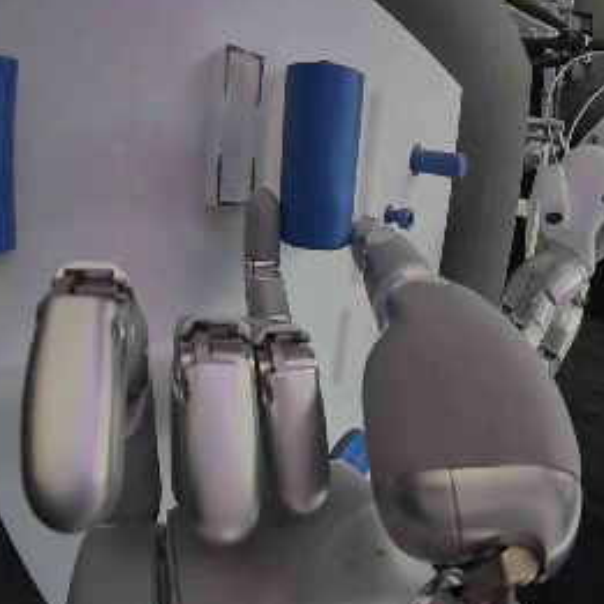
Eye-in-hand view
To fit around the cylinder near (322, 107), the fingers should spread 3 centimeters.
